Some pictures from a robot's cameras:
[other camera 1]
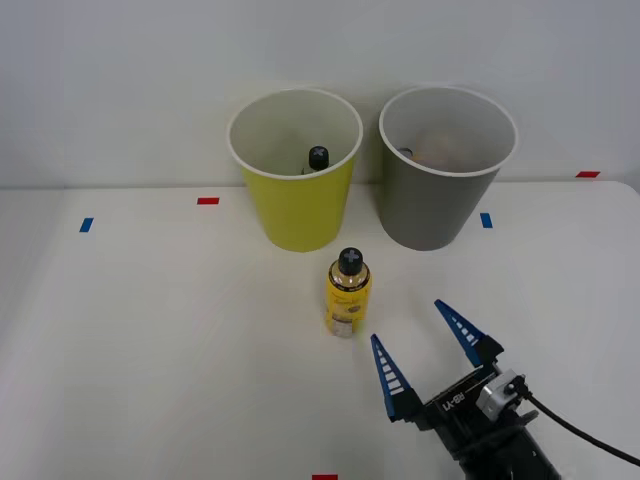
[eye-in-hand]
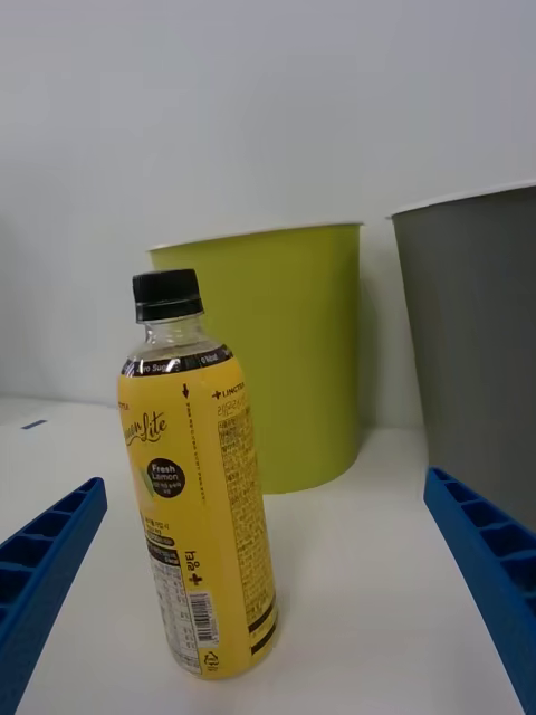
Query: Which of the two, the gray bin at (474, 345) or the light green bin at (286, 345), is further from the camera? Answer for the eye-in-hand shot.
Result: the light green bin
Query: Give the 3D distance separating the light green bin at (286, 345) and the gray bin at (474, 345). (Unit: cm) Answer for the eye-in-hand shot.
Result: around 14.3 cm
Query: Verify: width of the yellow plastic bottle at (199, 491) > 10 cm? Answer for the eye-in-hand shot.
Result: no
